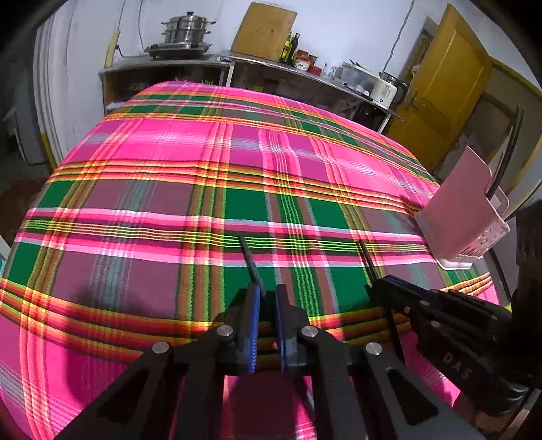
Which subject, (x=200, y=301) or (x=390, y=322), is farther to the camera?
(x=390, y=322)

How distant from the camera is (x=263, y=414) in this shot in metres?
0.084

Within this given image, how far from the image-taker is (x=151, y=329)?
9.6 centimetres

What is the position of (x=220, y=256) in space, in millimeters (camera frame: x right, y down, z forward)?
(-32, 13, 136)

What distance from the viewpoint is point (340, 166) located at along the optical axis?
0.257 meters

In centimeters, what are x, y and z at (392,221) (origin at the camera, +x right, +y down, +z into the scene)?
(14.9, -1.9, 22.0)

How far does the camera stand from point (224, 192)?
0.172 m

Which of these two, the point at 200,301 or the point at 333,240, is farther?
the point at 333,240

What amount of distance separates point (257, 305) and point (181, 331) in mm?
47

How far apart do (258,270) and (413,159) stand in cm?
59.8

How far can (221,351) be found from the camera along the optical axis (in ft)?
0.240

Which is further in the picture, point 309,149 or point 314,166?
point 309,149

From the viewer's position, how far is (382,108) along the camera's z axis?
3.121ft

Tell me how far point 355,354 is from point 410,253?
0.181m

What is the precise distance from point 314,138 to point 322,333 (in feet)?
0.951

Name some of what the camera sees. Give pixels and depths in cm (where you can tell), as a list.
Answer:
- wooden board (264,30)
- plaid tablecloth (203,162): 18.6 cm
- yellow door (440,101)
- kettle (390,78): 82.0 cm
- steamer pot (186,30)
- pink utensil basket (464,206)

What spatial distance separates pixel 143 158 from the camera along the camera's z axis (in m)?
0.170

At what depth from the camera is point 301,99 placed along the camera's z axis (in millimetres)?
1238
